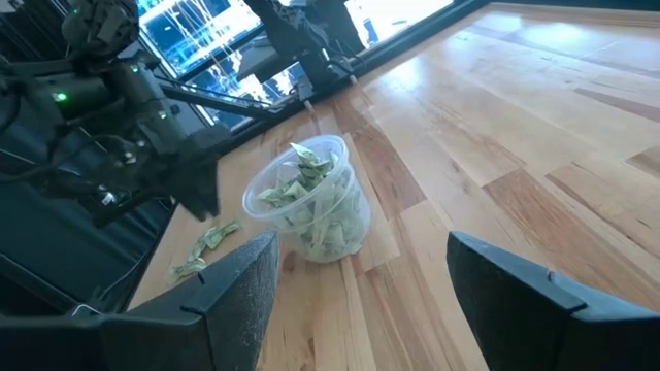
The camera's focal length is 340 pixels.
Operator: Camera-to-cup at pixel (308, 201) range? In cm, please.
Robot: Close to 26 cm.
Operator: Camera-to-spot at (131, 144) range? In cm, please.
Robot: Close to 37 cm.
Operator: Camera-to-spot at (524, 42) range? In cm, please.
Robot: Close to 47 cm.
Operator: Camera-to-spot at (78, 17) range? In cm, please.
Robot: Close to 36 cm.
